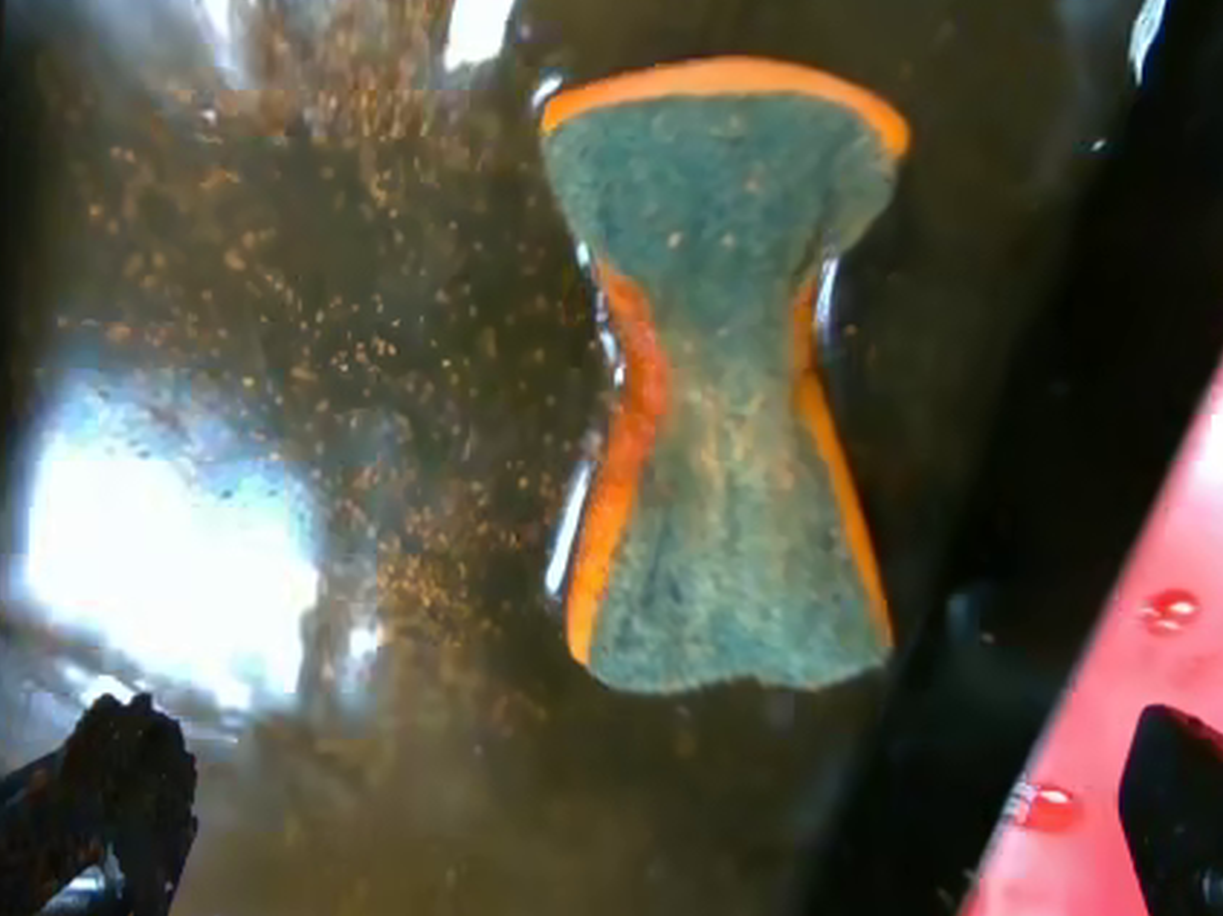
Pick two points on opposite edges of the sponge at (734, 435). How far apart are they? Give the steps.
True span ≈ 9.7 cm
Endpoints: (721, 59), (744, 679)
Apparent span = √((744 − 721)² + (679 − 59)²) = 620 px
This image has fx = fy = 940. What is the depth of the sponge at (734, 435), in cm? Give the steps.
Distance = focal length × true span ÷ apparent span = 940 × 9.7 ÷ 620 = 14.7 cm
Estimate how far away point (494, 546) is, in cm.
17.0
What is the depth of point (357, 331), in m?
0.155
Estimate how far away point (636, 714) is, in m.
0.184
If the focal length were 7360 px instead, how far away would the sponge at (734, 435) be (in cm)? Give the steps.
Distance = focal length × true span ÷ apparent span = 7360 × 9.7 ÷ 620 = 115.1 cm
